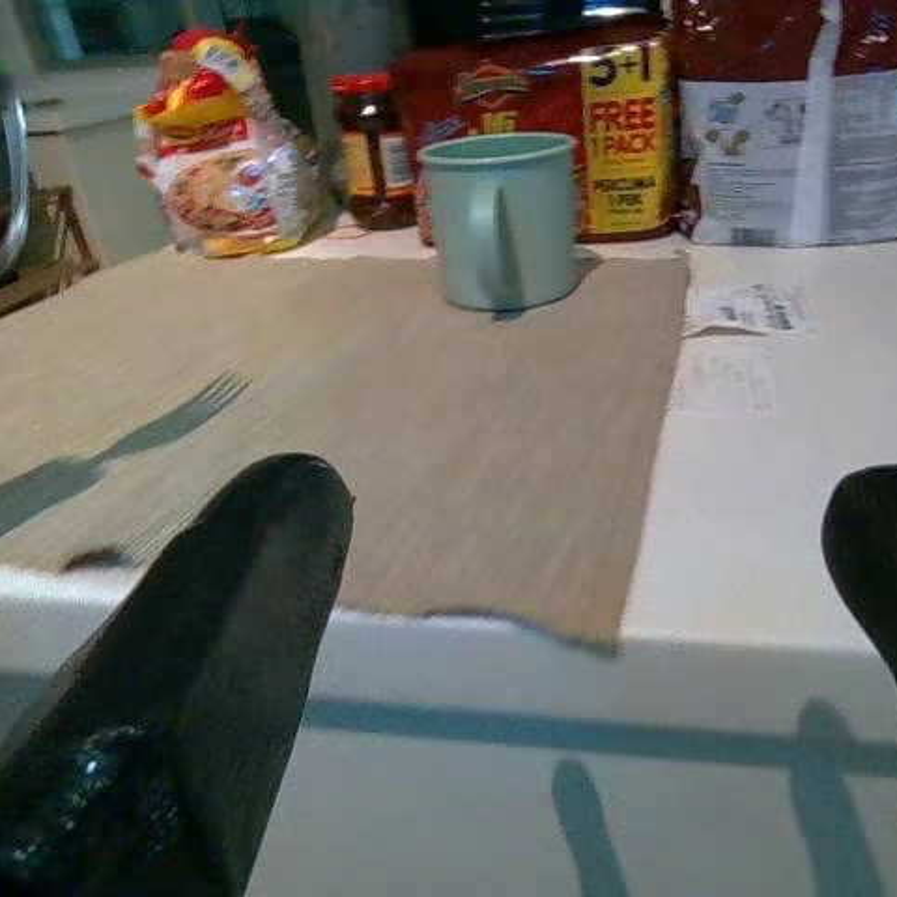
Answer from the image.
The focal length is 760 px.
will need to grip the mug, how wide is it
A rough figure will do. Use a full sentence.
Width-wise, the mug comes in at 8 cm.

